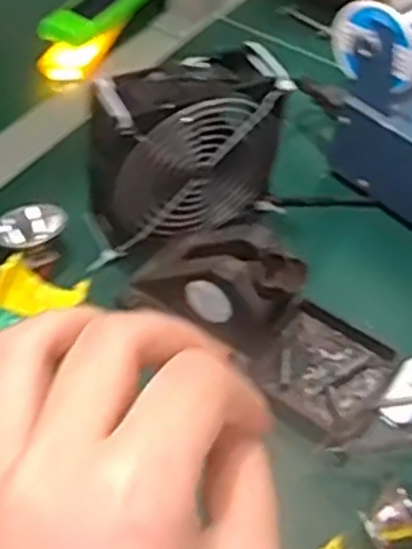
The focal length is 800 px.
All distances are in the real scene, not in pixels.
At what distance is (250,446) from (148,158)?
0.293 meters

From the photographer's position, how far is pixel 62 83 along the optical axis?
661 millimetres

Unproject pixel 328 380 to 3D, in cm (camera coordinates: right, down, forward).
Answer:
(6.9, 5.9, 47.1)

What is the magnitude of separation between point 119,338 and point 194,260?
265 millimetres

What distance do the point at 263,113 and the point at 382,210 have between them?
143 millimetres

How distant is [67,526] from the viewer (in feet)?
0.565

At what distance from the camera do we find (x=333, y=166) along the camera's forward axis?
0.599 metres

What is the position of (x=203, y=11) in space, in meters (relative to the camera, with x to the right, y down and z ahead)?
(-0.002, -0.243, 0.712)

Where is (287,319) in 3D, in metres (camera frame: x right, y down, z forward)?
(0.050, 0.026, 0.502)

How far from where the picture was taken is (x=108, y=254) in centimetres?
51.9

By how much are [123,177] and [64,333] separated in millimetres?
287

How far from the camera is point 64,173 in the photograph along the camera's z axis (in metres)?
0.557

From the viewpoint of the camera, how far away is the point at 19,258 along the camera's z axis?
0.490 metres

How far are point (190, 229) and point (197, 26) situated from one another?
0.901ft

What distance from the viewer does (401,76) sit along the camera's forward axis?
520 mm

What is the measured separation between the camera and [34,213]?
0.511 m

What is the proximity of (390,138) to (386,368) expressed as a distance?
15.8 cm

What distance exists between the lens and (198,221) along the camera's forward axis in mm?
528
